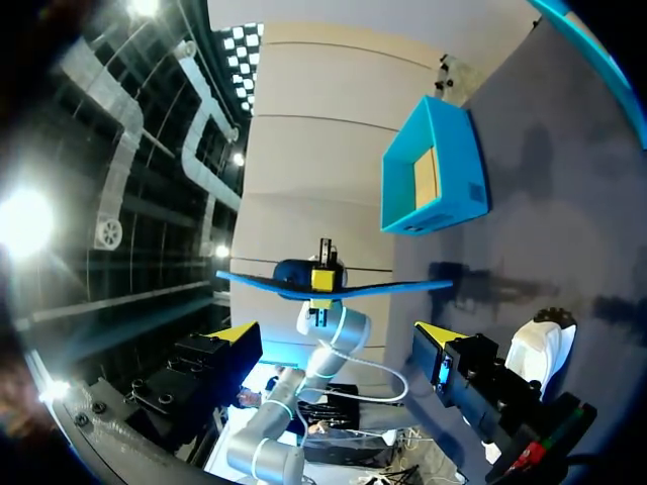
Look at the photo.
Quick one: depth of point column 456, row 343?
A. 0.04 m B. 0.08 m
B.
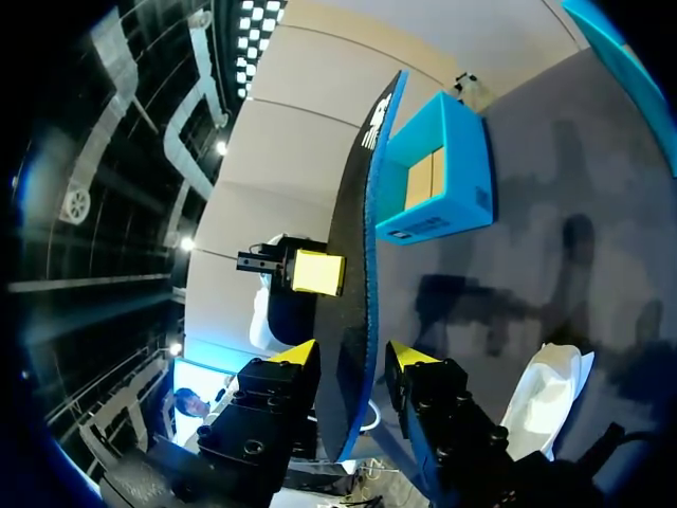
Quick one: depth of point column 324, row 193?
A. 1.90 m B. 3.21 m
A.
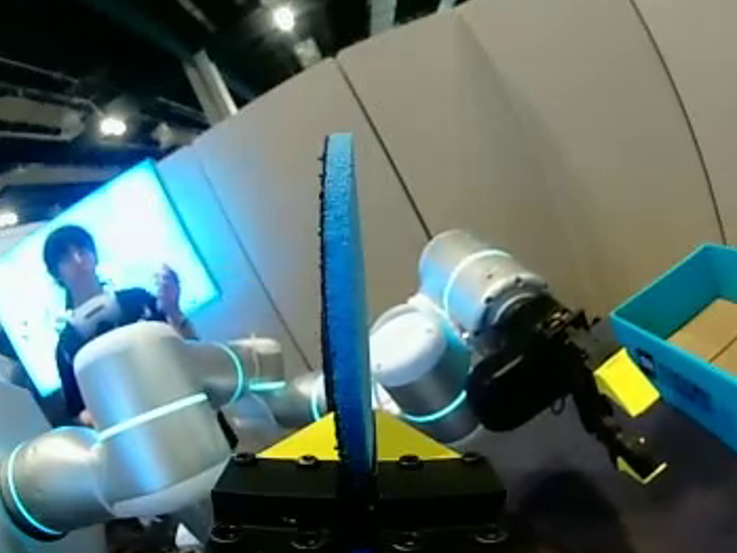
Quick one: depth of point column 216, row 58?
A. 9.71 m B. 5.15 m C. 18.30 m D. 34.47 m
B.
